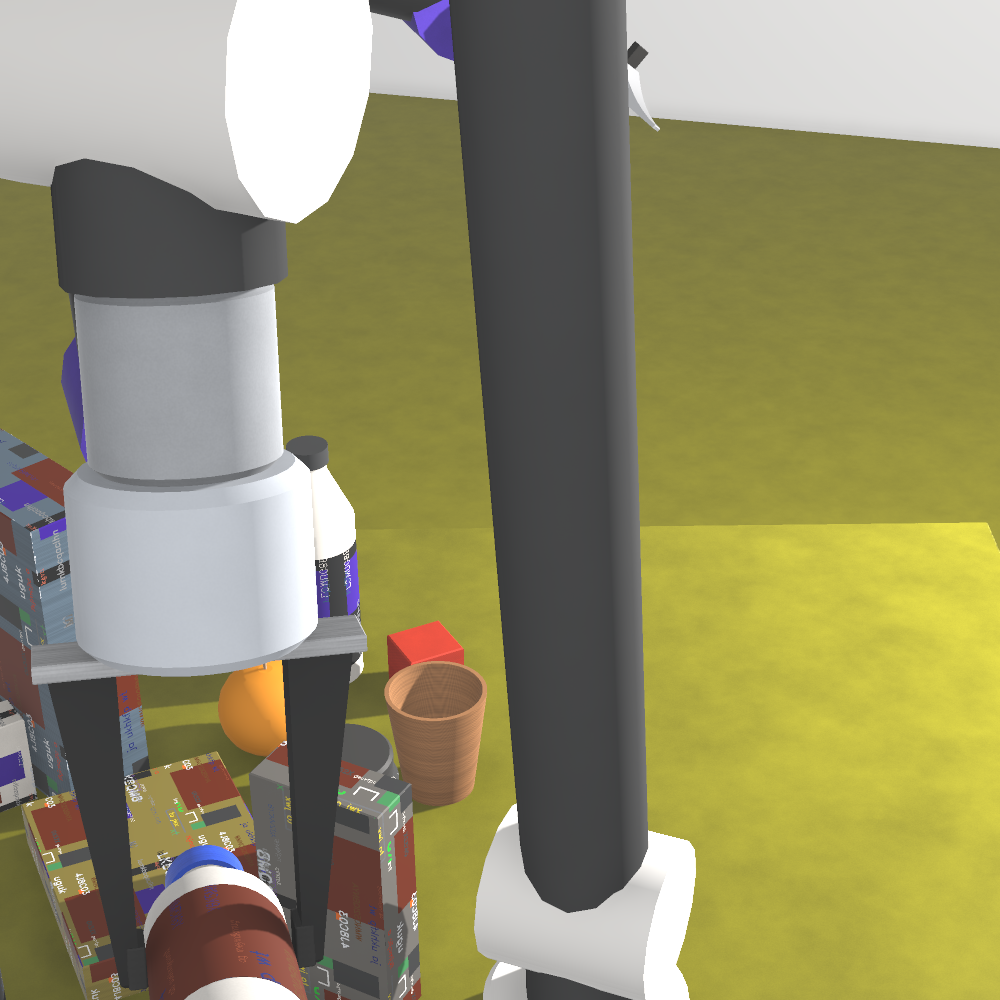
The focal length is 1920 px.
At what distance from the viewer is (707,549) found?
5.297 ft

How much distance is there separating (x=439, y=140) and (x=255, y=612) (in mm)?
3876

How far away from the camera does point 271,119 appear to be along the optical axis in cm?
55.3

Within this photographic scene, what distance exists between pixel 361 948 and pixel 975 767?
0.484 m

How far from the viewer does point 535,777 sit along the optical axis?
3.250ft

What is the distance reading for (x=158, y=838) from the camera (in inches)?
49.11

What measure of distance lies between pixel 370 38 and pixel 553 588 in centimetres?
36.2

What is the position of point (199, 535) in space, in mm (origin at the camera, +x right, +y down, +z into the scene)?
(-91, 11, 582)

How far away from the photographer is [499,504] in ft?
2.946

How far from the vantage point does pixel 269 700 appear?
1339 millimetres

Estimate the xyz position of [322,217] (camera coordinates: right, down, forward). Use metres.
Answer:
(-0.367, -0.584, 3.975)

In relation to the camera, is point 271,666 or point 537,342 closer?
point 537,342

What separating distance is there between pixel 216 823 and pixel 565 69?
2.199ft

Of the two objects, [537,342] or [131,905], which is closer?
[131,905]

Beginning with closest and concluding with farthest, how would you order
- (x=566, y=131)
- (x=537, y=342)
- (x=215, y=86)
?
1. (x=215, y=86)
2. (x=566, y=131)
3. (x=537, y=342)

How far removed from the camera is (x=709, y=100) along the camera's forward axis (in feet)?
14.538

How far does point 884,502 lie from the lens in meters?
2.923
